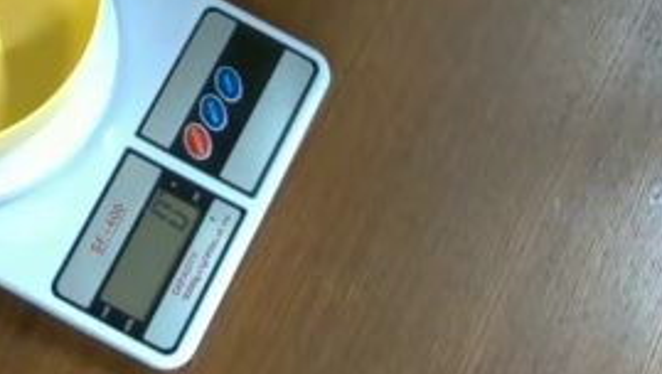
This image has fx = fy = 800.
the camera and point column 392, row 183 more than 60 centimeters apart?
no
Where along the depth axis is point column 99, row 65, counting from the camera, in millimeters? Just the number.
311
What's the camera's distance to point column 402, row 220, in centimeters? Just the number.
35.8
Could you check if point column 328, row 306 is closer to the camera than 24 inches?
yes
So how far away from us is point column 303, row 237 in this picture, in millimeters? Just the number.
347
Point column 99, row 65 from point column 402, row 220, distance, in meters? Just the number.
0.144
